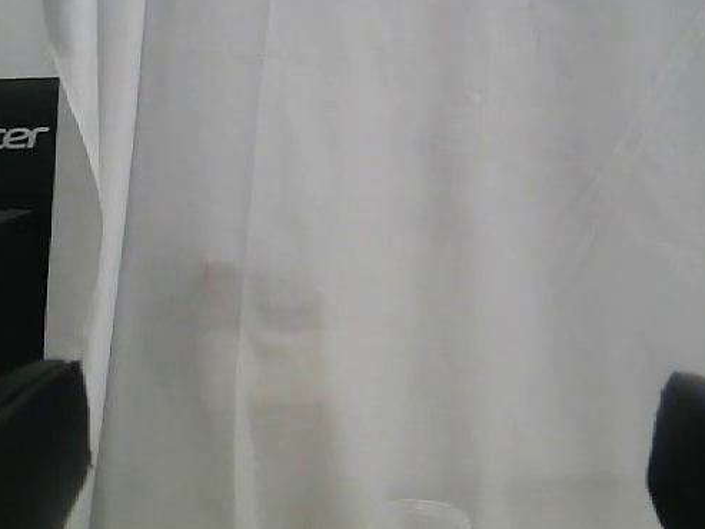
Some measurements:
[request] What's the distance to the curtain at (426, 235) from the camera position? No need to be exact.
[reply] Close to 69cm.
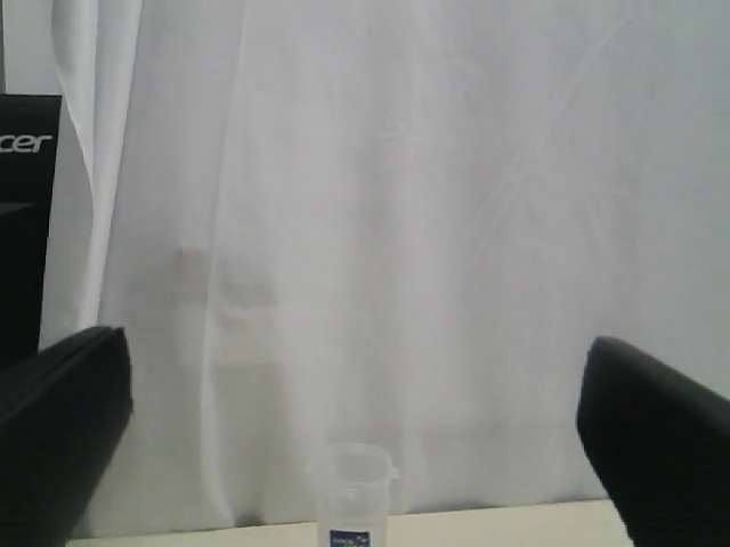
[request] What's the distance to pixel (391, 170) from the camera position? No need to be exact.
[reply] Close to 69cm.
